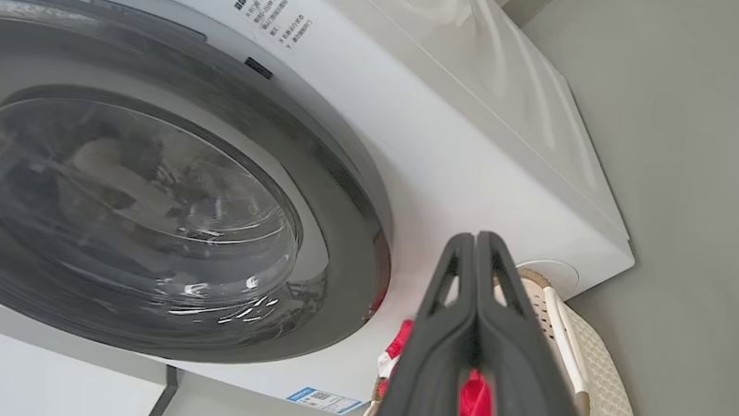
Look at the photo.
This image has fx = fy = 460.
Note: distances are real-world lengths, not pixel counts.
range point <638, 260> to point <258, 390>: 641 millimetres
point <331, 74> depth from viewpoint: 378 millimetres
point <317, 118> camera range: 376 millimetres
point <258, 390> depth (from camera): 824 millimetres
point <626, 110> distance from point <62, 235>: 762 millimetres
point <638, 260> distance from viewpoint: 521 millimetres
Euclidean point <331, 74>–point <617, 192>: 445 millimetres
